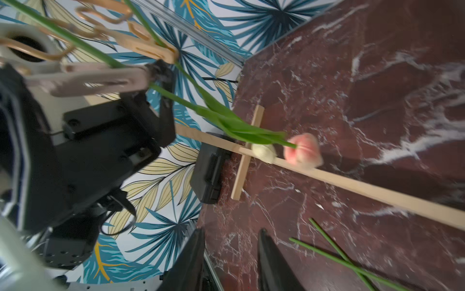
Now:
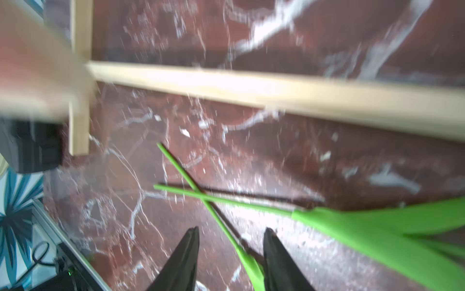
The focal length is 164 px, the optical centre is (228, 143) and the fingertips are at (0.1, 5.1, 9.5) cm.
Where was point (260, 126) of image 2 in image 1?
[389, 218]
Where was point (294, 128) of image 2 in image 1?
[424, 228]
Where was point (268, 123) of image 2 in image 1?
[397, 217]
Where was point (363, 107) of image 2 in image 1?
out of view
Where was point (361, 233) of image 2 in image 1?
out of view
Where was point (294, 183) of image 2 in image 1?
[426, 274]
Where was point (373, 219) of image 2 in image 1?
out of view
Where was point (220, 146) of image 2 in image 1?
[351, 224]
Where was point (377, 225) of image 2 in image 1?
out of view
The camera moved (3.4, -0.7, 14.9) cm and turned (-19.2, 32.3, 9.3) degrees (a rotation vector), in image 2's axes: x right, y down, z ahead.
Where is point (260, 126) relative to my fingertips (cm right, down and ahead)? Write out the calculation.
Same point in image 1: (389, 218)
Lens distortion: small
Without the rotation = (389, 218) rotated by (19.2, -32.3, -9.3) degrees = (262, 134)
Parallax in y = 134 - 126 = 8 px, too small to triangulate
Depth by eye ~ 14.9 cm
Right of the camera = (x - centre x) * depth / focal length = (260 - 228) * 14.9 / 164 = 2.9 cm
Down from the camera = (y - centre y) * depth / focal length = (126 - 143) * 14.9 / 164 = -1.5 cm
From the fingertips = (right, down, depth) - fingertips = (2.9, -1.5, 14.9) - (0.1, 5.1, 9.5) = (2.8, -6.6, 5.4) cm
Between the fingers? no
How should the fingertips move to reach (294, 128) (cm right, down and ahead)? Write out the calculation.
Same point in image 1: (424, 228)
Lens distortion: small, but non-square pixels can throw off triangulation
Depth by eye ~ 13.6 cm
Right of the camera = (x - centre x) * depth / focal length = (294 - 228) * 13.6 / 164 = 5.5 cm
Down from the camera = (y - centre y) * depth / focal length = (128 - 143) * 13.6 / 164 = -1.2 cm
From the fingertips = (right, down, depth) - fingertips = (5.5, -1.2, 13.6) - (0.1, 5.1, 9.5) = (5.4, -6.3, 4.1) cm
Between the fingers? no
